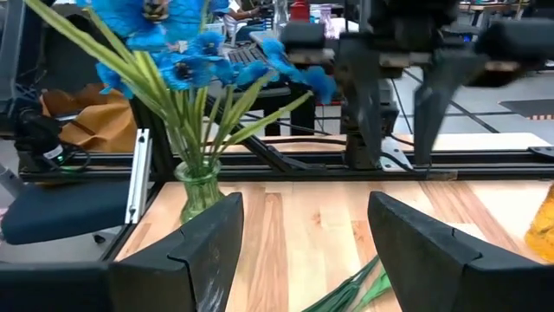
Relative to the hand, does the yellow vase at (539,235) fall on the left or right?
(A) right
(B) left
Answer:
A
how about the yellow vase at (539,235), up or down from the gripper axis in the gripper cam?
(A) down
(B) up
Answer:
A
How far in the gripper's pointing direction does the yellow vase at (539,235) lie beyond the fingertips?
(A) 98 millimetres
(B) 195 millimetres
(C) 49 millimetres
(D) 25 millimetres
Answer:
B
